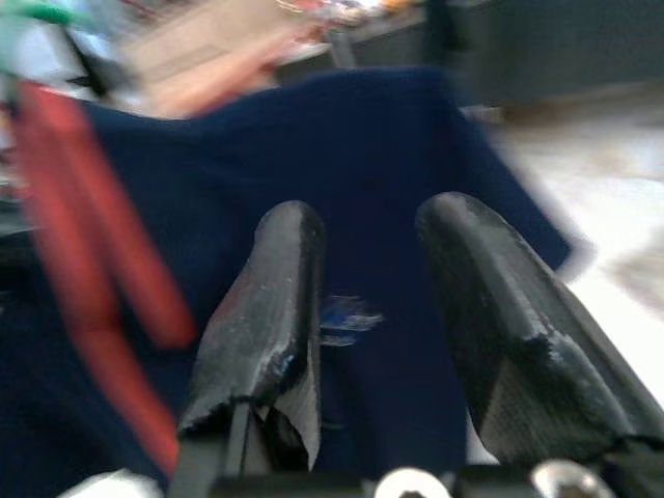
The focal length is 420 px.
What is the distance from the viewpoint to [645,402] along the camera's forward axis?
0.214 feet

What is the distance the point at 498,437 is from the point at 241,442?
0.04 metres

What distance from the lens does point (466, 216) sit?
0.256 ft

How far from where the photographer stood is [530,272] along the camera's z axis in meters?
0.06

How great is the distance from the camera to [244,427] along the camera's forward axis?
0.07 meters

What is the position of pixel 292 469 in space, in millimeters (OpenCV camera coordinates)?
(-7, 39, 72)

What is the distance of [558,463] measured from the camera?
62mm

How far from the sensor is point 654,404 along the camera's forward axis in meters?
0.07

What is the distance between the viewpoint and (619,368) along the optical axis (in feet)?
0.22

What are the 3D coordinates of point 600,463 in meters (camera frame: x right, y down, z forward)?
(0.039, 0.032, 0.061)

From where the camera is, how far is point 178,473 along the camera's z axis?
0.201ft

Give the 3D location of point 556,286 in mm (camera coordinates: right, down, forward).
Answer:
(34, 6, 63)

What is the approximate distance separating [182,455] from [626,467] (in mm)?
65

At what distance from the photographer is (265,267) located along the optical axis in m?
0.07
